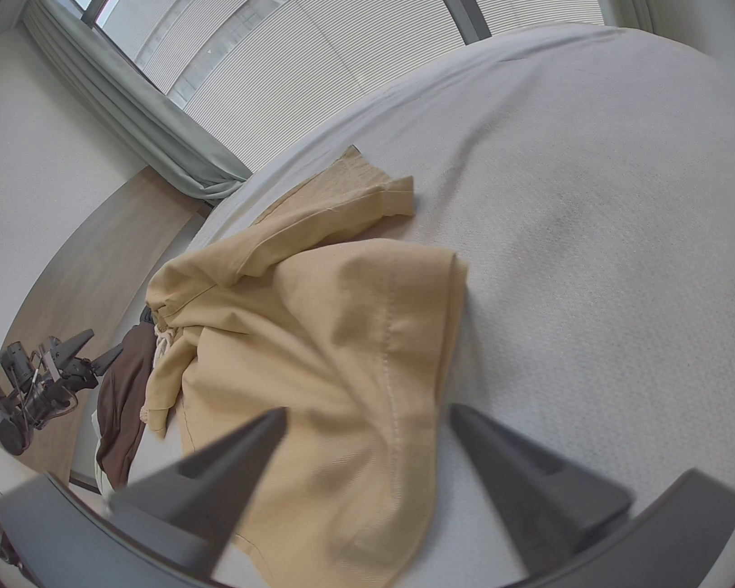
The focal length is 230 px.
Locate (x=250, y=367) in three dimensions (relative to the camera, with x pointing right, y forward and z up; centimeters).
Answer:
(-7.8, 14.2, -4.9)

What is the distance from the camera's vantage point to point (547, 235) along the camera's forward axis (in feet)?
0.281

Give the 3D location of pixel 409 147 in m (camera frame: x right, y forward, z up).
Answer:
(0.042, 0.208, 0.146)

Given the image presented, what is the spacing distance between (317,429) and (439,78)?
0.572 metres

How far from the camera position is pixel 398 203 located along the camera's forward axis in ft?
0.444

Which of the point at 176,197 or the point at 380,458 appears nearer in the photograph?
the point at 380,458

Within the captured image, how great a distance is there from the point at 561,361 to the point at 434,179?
0.138 m

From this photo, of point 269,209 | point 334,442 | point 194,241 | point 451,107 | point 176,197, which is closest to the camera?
point 334,442

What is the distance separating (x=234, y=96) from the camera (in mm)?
819

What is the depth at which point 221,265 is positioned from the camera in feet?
0.496

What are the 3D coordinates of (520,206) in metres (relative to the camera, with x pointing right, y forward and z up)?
(0.078, 0.101, 0.044)

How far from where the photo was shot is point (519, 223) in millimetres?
97

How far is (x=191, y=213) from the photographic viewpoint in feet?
3.390

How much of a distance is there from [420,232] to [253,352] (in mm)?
135

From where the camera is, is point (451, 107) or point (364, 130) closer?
point (451, 107)

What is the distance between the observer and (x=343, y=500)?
0.253 feet

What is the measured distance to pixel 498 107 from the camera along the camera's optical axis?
16.8 centimetres

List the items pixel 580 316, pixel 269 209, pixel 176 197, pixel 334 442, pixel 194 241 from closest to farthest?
1. pixel 580 316
2. pixel 334 442
3. pixel 269 209
4. pixel 194 241
5. pixel 176 197

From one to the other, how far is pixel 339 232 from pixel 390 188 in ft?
0.134

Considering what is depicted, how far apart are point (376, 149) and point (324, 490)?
31.0 cm

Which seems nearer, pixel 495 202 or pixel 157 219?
pixel 495 202

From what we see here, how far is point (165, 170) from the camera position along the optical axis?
0.872 meters
